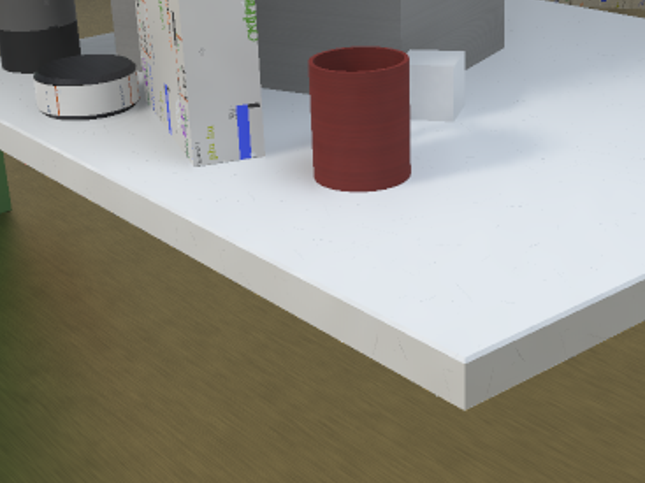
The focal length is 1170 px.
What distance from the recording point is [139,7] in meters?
0.93

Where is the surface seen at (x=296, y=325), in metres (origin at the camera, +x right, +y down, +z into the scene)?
(-0.047, 0.151, 2.093)

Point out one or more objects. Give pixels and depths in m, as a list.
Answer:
- can [86, 86]: 0.925 m
- mug [361, 118]: 0.746 m

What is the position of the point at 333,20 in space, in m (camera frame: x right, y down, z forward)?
(0.008, -0.179, 0.938)

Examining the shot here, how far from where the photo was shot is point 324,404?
1846mm

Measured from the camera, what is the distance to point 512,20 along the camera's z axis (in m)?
1.19

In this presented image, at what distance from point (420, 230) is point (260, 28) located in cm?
34.3

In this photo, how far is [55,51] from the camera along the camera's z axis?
1080 millimetres

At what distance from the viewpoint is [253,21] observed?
79.9 centimetres

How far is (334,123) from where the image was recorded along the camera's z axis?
753mm

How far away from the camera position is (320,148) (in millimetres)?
769

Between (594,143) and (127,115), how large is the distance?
1.223 feet

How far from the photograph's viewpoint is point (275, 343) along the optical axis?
203.7 centimetres
